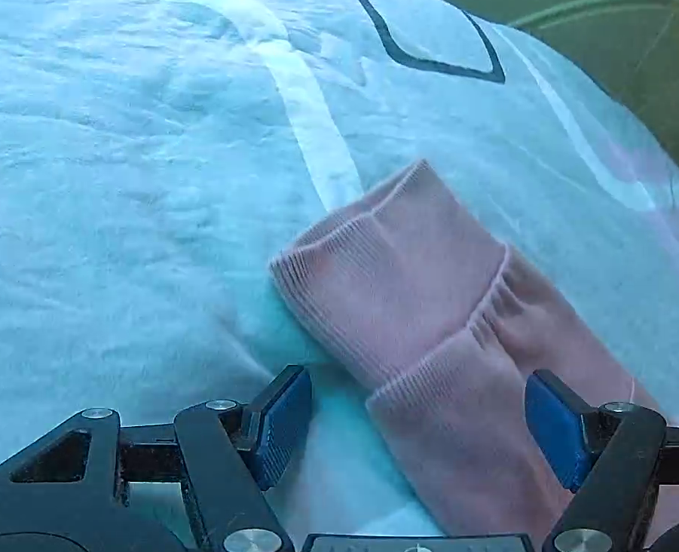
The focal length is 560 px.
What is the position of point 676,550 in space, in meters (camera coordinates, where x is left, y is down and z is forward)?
(-0.039, 0.034, 0.053)

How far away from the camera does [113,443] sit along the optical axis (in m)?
0.09

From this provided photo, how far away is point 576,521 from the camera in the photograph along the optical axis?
0.209ft

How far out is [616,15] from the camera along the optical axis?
2.550 feet

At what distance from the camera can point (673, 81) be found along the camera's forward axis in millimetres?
1071

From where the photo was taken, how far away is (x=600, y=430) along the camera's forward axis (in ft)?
0.32

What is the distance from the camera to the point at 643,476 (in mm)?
71

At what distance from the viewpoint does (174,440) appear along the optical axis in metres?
0.09

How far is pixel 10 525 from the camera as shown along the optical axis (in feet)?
0.20

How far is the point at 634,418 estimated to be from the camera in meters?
0.09
